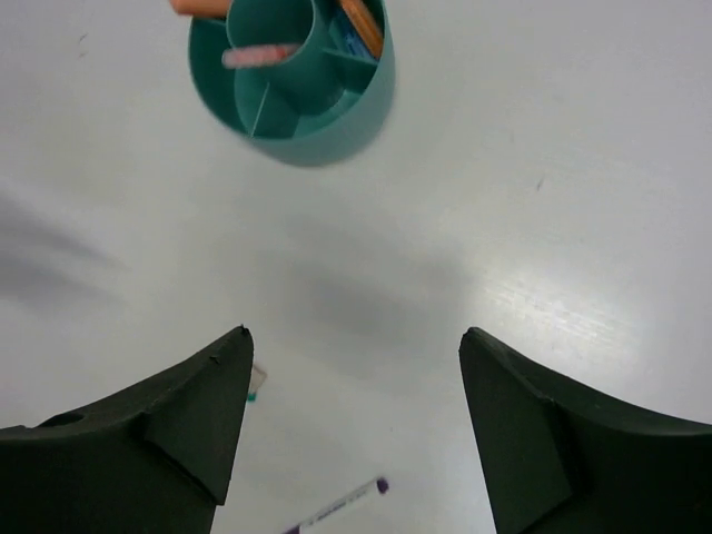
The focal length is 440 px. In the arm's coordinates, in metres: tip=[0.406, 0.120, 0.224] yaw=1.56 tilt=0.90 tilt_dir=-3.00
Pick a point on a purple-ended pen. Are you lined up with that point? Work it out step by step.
Purple-ended pen: at (376, 486)
Spot straight below the gripper: (409, 305)
Gap right in the picture ≈ -0.029 m
Gap up in the picture ≈ -0.159 m
Picture right, in the arm's axes = (cos(yaw), sin(yaw)) = (cos(1.56), sin(1.56)) = (0.011, 1.000)
Picture up, in the arm's axes = (-sin(yaw), cos(yaw)) = (-1.000, 0.011)
Move = gap right × picture right + gap up × picture up = -0.029 × (0.011, 1.000) + (-0.159) × (-1.000, 0.011) = (0.159, -0.031) m
Target = tip + move = (0.406, 0.120) + (0.159, -0.031) = (0.565, 0.089) m
Length of the move = √(0.159² + (-0.031)²) = 0.162 m
Lined up (within 0.02 m)? 0.162 ≥ 0.02, so no
